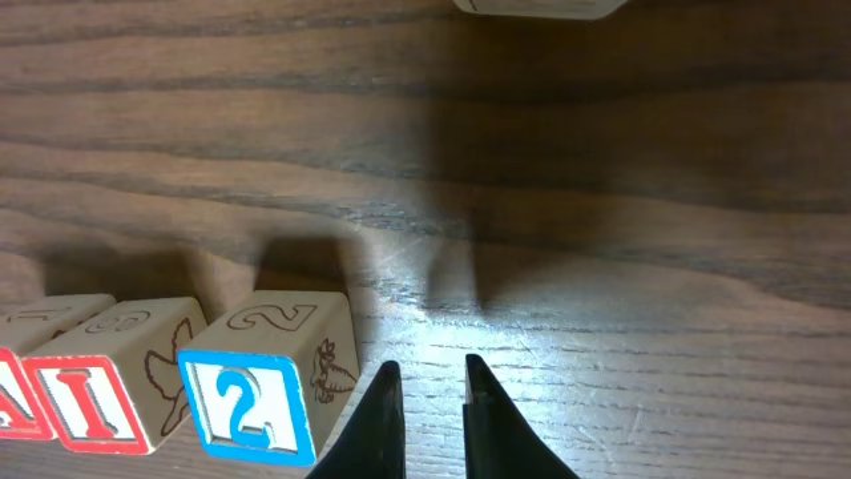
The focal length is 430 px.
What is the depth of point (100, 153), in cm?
11.8
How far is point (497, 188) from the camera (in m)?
0.10
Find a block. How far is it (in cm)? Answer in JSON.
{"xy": [270, 373], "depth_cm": 9.0}
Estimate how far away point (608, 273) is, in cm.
9.9
